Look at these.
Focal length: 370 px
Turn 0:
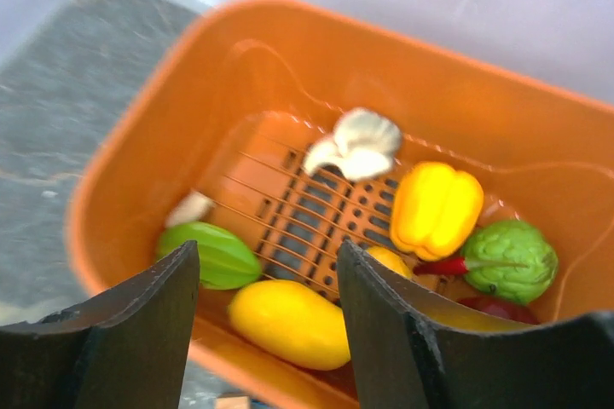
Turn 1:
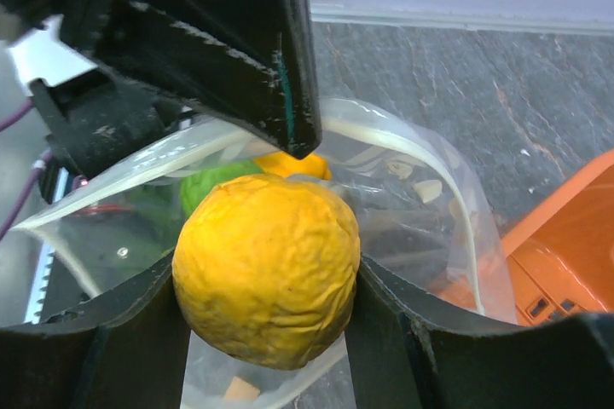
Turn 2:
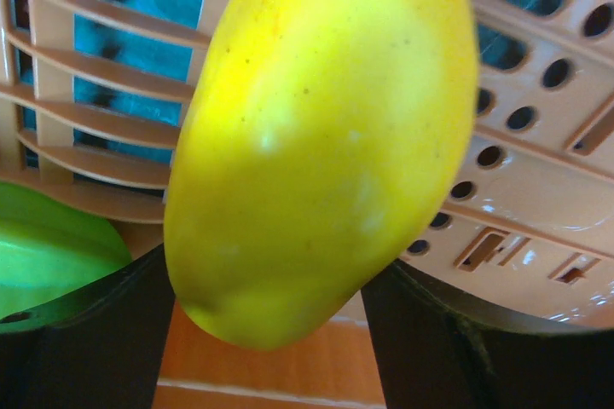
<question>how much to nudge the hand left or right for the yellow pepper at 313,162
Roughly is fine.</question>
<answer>1 cm right</answer>
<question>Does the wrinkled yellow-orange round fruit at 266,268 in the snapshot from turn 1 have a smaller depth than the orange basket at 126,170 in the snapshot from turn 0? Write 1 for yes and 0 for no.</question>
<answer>1</answer>
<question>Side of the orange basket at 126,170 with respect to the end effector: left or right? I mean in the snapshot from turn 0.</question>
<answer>left</answer>
